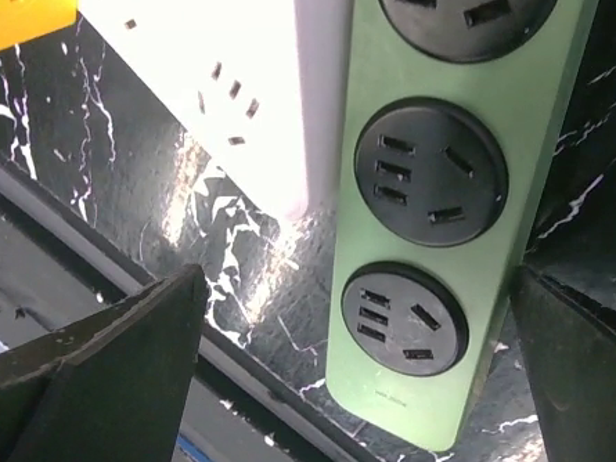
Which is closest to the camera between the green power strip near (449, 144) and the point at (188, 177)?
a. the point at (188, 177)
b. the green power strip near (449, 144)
b.
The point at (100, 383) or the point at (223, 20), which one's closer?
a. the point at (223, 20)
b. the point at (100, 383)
b.
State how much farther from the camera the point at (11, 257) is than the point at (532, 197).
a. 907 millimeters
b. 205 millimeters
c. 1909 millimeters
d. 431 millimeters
b.
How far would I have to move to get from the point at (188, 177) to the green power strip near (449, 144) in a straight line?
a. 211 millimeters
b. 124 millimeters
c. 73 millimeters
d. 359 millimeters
b.
